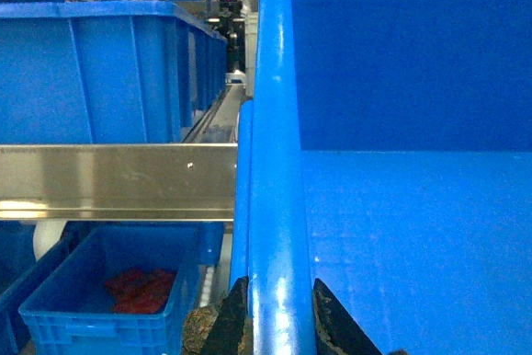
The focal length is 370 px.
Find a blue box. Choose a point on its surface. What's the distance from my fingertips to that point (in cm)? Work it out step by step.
Where the fingertips would meet: pixel (279, 293), depth ≈ 10.0 cm
Blue box: pixel (77, 333), depth ≈ 77.7 cm
Ahead = object depth - fingertip depth = 77.7 - 10.0 = 67.7 cm
Right of the fingertips ≈ -36.5 cm
Down from the fingertips ≈ 23.8 cm
Total distance = √(ahead² + right² + down²) = √(67.7² + (-36.5)² + 23.8²) = 80.5 cm
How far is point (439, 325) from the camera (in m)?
0.228
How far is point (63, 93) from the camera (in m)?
0.418
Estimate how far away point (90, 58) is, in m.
0.400
